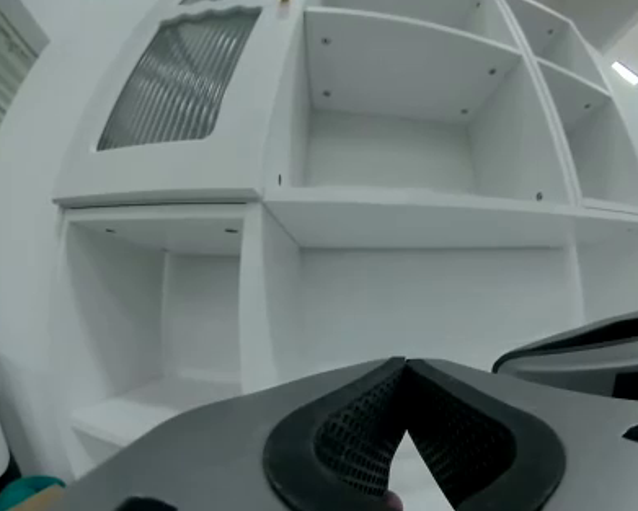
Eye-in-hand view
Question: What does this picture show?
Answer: It shows a gripper with dark, textured pads in front of a white shelving unit with empty compartments.

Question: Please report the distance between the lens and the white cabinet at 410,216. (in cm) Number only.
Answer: 27.0

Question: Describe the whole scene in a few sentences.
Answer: A white shelving unit with several empty compartments fills most of the view, and its upper left section has a ribbed translucent panel in a white frame. A grey and black gripper with textured inner pads reaches in from the bottom. In the lower left corner there are a few partly visible items, including something teal and something tan.

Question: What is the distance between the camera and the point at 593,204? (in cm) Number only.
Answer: 21.2

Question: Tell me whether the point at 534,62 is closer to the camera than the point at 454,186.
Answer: yes

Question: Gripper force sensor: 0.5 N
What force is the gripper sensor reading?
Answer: The gripper force sensor reads 0.5 N.

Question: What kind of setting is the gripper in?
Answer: It is indoors, facing a white shelving unit against a pale wall.

